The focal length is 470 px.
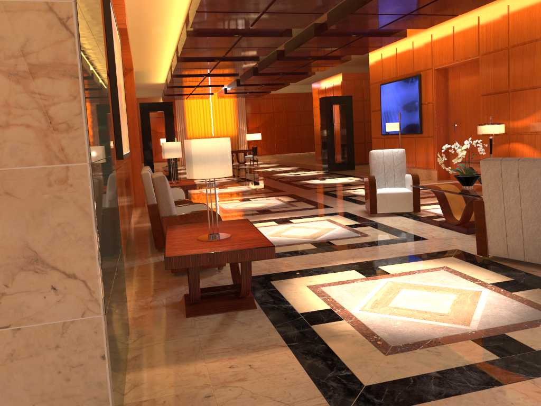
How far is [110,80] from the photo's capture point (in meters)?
4.07

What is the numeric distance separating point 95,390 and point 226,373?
2.76 ft

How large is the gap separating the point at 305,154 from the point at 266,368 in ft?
83.2

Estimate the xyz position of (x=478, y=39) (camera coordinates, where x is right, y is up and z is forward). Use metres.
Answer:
(4.20, 2.92, 9.45)

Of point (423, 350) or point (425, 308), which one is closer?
point (423, 350)

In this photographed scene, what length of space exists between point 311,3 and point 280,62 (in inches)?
218

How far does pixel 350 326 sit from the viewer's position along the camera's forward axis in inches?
120

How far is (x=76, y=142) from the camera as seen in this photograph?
1762mm

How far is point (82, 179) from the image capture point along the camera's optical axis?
178 centimetres

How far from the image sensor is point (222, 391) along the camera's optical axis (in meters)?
2.35

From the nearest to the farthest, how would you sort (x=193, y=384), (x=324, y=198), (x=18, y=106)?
(x=18, y=106), (x=193, y=384), (x=324, y=198)

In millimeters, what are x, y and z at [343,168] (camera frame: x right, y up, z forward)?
(2469, 536, 15799)

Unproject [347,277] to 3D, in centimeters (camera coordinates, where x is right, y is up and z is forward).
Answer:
(68, -82, 408)

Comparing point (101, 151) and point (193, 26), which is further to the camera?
point (193, 26)

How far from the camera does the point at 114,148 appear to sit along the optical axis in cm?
397

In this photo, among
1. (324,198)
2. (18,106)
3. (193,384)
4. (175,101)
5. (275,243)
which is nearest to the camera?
(18,106)

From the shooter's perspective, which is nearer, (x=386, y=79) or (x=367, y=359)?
(x=367, y=359)

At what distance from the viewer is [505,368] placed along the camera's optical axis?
7.94 ft

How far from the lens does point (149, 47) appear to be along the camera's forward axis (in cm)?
1422

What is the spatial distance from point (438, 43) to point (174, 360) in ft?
33.0

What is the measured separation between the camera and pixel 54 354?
1804mm

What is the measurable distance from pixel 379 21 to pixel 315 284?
6328mm

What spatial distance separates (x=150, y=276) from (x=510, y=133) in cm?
740
